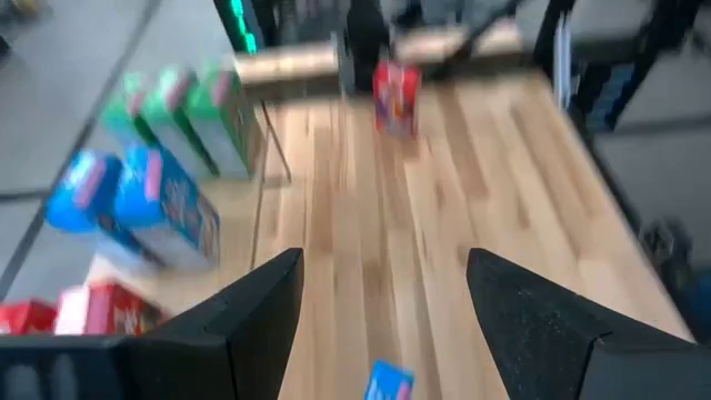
Prompt: What is the projected distance from the fingertips to the red box @ (102, 309) along the approach direction?
A) 7 inches
B) 5 inches
Response: B

Prompt: how much further forward from the gripper tips to the blue cereal box @ (163, 209)
A) 8 inches
B) 28 inches
C) 15 inches
D) 52 inches
Response: A

Prompt: teleop check: sideways distance from claw to the blue cereal box @ (163, 209)?
A) 7 inches to the left
B) 7 inches to the right
Response: A

Prompt: The red box @ (102, 309) left of the gripper?
A) No
B) Yes
Response: B

Prompt: image from the wrist: is it up or down to get on the red box @ (102, 309)
A) down
B) up
Response: A

